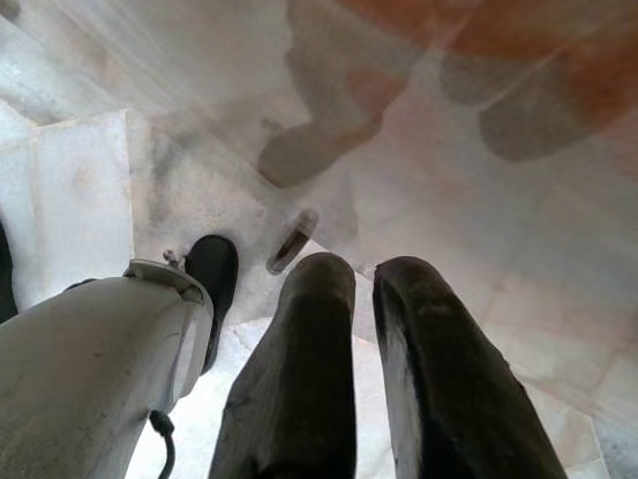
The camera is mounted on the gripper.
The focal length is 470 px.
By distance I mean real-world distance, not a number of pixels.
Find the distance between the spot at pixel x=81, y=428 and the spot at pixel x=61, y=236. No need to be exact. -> 57 centimeters
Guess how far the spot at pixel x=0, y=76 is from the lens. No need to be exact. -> 62 centimeters
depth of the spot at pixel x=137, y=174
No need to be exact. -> 64 centimeters
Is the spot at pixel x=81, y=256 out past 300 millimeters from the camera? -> yes
